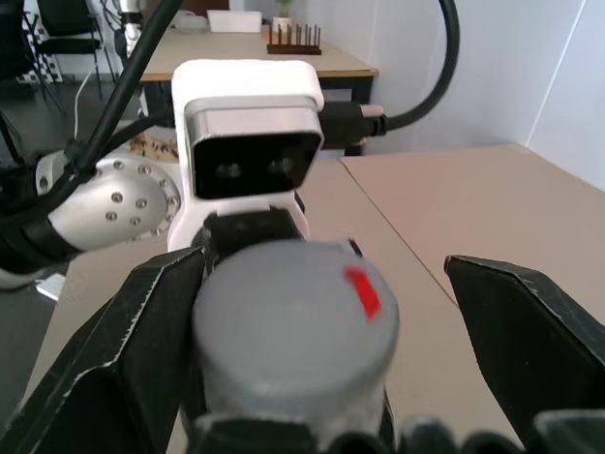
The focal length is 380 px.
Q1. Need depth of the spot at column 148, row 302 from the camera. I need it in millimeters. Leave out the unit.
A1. 66

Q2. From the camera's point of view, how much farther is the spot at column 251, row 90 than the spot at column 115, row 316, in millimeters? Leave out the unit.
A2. 50

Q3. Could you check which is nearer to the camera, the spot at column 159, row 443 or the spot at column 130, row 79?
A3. spot at column 159, row 443

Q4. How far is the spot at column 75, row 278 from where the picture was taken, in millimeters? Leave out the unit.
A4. 391

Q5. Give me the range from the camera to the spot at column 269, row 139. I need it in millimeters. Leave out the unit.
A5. 113

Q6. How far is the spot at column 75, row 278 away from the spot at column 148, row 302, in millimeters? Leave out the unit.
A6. 388

